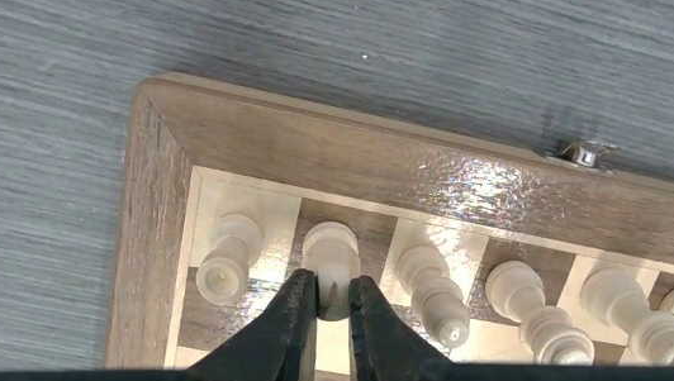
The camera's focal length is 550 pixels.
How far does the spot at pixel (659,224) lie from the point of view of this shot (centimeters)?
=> 17.6 cm.
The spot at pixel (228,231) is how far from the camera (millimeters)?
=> 160 mm.
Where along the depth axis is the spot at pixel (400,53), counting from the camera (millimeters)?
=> 182 mm.
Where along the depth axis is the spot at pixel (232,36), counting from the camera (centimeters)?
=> 17.9 cm.
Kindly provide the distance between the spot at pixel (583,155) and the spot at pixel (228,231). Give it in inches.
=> 4.6 in.
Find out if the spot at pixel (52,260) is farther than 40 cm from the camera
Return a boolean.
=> False
